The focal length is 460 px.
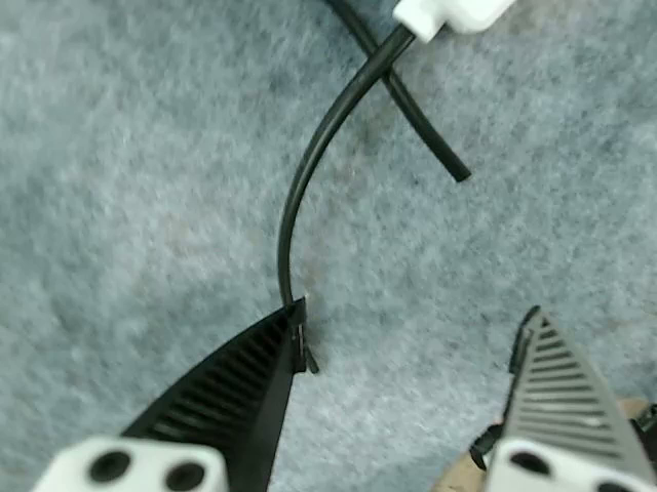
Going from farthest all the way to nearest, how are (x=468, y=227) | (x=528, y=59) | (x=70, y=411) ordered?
(x=70, y=411)
(x=468, y=227)
(x=528, y=59)

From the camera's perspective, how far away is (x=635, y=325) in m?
0.16

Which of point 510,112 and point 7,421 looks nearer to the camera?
point 510,112

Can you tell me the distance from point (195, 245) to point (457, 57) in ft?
0.32

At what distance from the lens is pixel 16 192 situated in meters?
0.15

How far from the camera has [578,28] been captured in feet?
0.40

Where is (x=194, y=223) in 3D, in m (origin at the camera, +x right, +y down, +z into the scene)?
(-0.043, -0.007, 0.150)

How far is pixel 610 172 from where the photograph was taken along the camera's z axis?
139 millimetres

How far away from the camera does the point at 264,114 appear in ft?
0.44

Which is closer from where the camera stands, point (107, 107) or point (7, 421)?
point (107, 107)

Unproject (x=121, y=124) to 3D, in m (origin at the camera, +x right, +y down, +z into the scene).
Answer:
(-0.061, -0.036, 0.137)

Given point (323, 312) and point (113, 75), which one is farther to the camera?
point (323, 312)

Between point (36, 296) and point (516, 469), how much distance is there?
0.531 ft

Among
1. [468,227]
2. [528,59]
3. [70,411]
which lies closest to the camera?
[528,59]

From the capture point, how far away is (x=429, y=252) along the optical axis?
0.501 ft

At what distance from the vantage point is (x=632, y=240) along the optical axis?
0.486 feet

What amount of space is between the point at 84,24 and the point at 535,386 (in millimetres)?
143

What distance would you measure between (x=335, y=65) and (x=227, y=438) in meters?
0.10

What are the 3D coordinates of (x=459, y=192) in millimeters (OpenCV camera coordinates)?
(41, -17, 143)

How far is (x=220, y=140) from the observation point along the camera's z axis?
0.455 feet

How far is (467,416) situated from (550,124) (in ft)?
0.37

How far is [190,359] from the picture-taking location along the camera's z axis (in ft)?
0.57

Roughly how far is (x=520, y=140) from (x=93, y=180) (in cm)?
13.0
